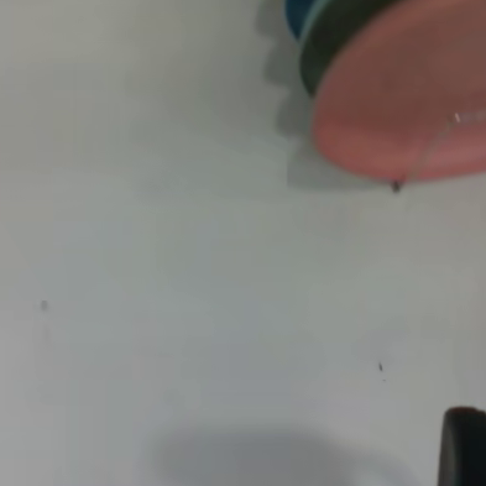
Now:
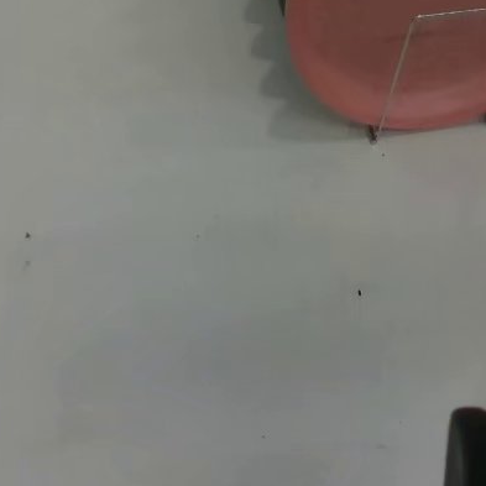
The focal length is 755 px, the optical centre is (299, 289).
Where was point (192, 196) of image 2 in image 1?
[209, 255]
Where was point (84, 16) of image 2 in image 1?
[77, 25]
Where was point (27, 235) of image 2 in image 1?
[42, 303]
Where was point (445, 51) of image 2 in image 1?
[480, 116]
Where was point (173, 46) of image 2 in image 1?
[179, 65]
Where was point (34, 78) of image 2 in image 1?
[29, 109]
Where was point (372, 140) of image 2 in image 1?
[396, 190]
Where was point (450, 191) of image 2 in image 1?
[476, 249]
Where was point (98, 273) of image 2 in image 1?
[119, 346]
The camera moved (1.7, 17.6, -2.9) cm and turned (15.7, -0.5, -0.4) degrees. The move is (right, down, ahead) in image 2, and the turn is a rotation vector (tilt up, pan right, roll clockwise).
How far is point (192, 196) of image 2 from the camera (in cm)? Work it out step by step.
In image 1: (209, 255)
Lens distortion: small
Corrected for the turn = (209, 255) rotated by (-15.7, 0.5, 0.4) degrees = (213, 464)
Parallax in y = 464 - 196 = 268 px
Pixels from centre = 464 - 289 = 175 px
Depth = (focal length × move down - pixels from centre × move ahead) / parallax = (755 × 17.6 - 175 × (-2.9)) / 268 = (13288 - (-507.5)) / 268 = 13795.5 / 268 = 51.5 cm
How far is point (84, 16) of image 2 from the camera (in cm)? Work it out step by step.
In image 1: (77, 25)
Lens distortion: small
Corrected for the turn = (77, 25) rotated by (-15.7, 0.5, 0.4) degrees = (97, 241)
Parallax in y = 241 - 16 = 225 px
Pixels from centre = 241 - 289 = -48 px
Depth = (focal length × move down - pixels from centre × move ahead) / parallax = (755 × 17.6 - (-48) × (-2.9)) / 225 = (13288 - 139.2) / 225 = 13148.8 / 225 = 58.4 cm
